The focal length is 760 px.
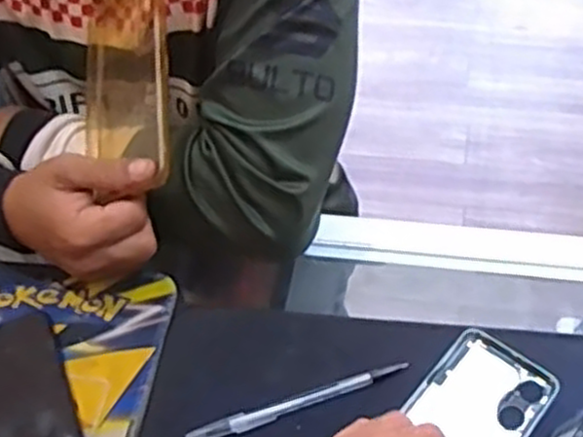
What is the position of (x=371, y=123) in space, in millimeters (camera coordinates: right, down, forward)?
(233, -266, 2169)

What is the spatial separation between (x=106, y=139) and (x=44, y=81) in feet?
0.384

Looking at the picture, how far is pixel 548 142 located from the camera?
210.7 cm

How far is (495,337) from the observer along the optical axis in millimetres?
534

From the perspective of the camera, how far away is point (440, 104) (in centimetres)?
222.3

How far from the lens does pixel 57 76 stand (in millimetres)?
671

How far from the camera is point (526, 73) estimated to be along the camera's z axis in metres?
2.284

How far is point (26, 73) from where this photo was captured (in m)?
0.670

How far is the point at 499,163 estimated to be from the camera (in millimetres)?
2069

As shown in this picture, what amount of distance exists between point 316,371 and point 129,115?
275 millimetres

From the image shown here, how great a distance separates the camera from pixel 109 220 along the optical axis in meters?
0.535

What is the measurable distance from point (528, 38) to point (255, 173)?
2.114 meters

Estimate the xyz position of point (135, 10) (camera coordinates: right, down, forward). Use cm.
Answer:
(-11.6, -15.8, 60.8)

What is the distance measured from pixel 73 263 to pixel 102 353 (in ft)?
0.224

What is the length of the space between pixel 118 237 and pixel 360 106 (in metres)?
1.731

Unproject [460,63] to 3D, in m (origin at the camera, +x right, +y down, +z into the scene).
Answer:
(0.526, -0.470, 2.339)

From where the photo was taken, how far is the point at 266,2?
0.528 m
